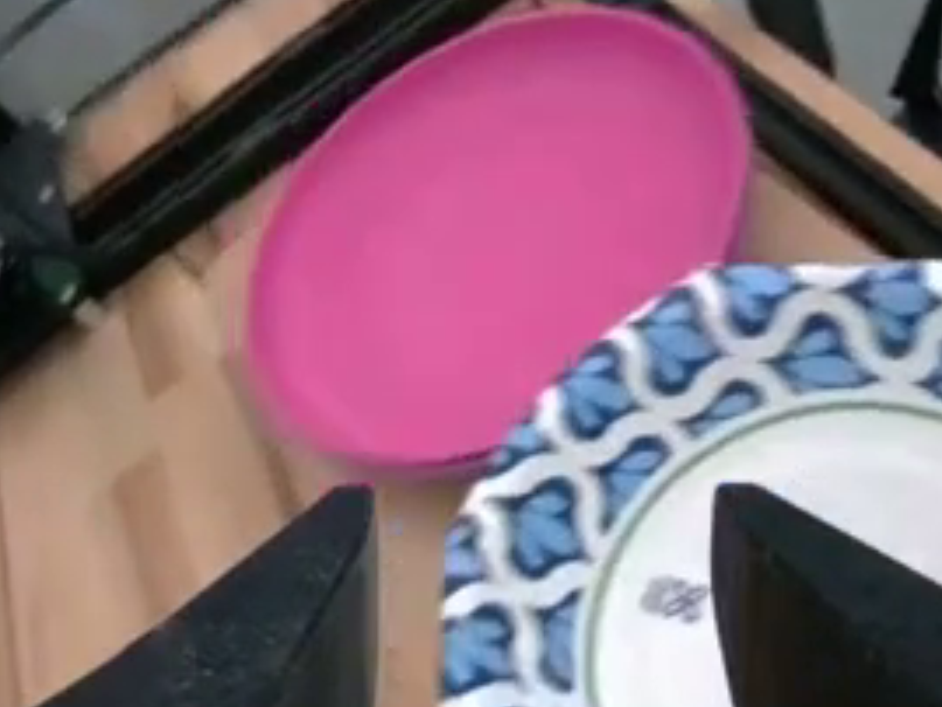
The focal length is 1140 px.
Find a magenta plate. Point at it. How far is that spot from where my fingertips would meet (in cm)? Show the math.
Where the fingertips would meet: at (564, 529), depth: about 10.9 cm
Magenta plate: at (495, 236), depth: about 41.9 cm
Forward = object depth - fingertip depth = 41.9 - 10.9 = 31.0 cm
Right of the fingertips: about 0.5 cm
Down from the fingertips: about -5.5 cm
Straight-line distance = sqrt(forward^2 + right^2 + down^2) = sqrt(31.0^2 + 0.5^2 + (-5.5)^2) = 31.5 cm
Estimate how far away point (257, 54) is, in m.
0.71
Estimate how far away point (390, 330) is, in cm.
41.4
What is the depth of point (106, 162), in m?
0.71
